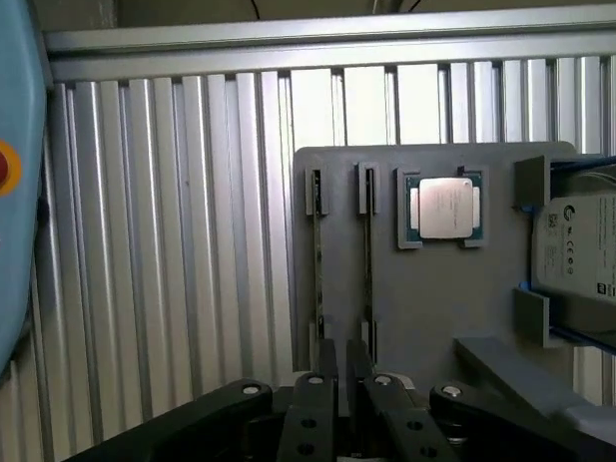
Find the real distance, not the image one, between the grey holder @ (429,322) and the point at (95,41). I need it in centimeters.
approximately 32.5 centimeters
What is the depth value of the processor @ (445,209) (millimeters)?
approximately 275 millimeters
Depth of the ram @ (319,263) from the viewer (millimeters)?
approximately 289 millimeters
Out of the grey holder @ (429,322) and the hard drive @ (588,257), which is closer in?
the hard drive
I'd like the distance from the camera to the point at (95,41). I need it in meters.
approximately 0.292 meters
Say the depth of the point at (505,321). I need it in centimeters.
approximately 29.1 centimeters
